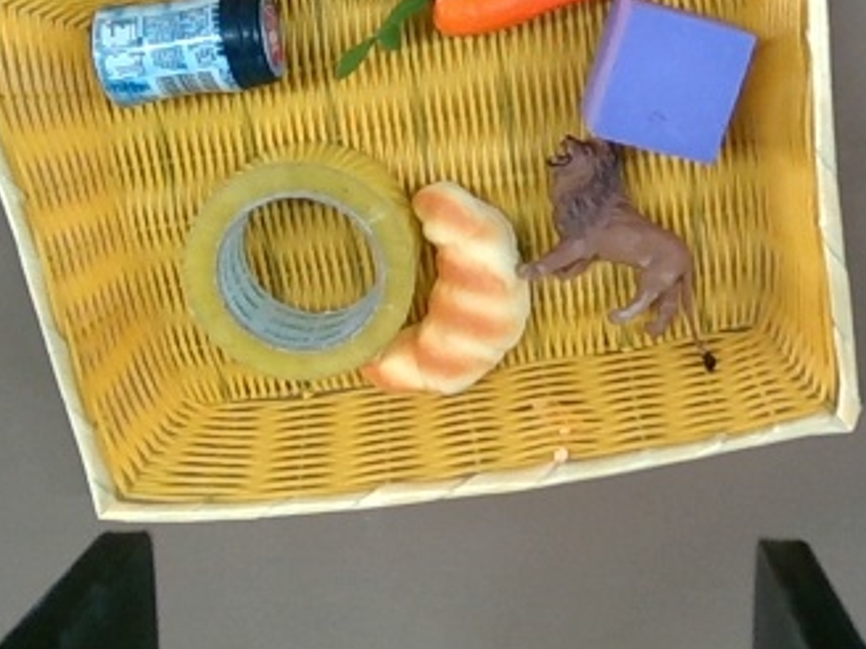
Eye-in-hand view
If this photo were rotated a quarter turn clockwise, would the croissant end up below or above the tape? Below
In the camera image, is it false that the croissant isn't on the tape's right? Yes
